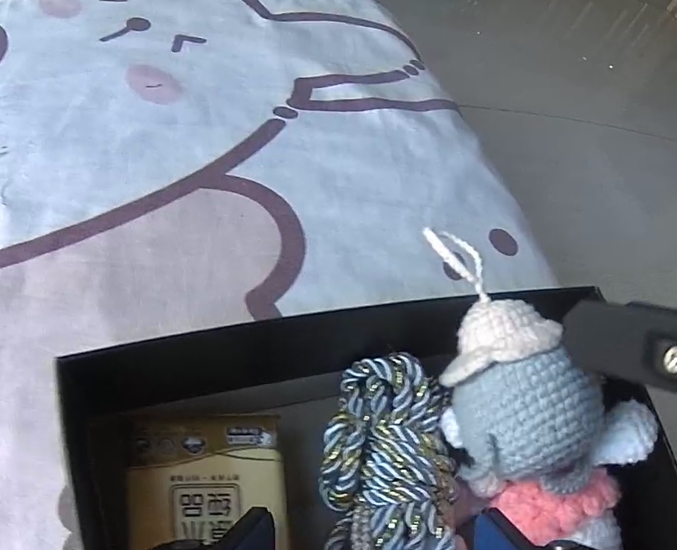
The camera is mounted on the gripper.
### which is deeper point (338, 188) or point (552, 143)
Point (552, 143) is more distant.

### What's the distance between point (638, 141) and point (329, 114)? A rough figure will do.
The distance is about 697 millimetres.

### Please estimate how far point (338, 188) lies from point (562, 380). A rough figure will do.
It's about 167 millimetres.

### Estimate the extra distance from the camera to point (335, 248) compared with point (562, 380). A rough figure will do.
106 millimetres farther.

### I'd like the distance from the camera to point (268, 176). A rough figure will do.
About 283 millimetres.

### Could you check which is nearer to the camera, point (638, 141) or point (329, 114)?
Point (329, 114) is the nearer one.

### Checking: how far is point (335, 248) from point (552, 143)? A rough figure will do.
~553 millimetres

